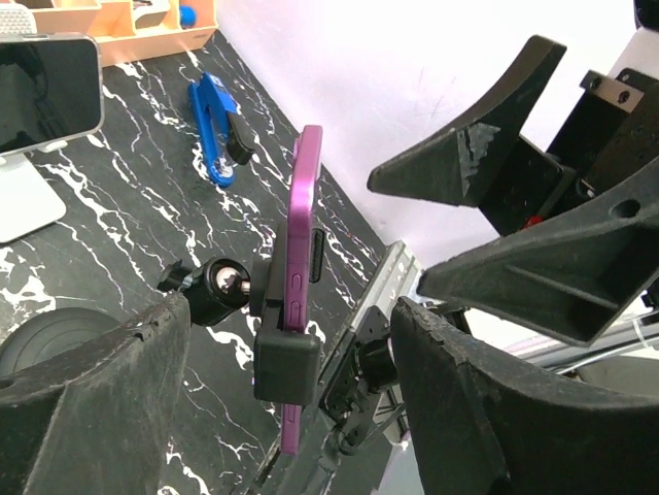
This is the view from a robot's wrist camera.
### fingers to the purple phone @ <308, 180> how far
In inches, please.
1.6 in

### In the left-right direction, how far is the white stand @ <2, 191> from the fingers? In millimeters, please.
Left 227 mm

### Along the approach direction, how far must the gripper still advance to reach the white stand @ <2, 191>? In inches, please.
6.9 in

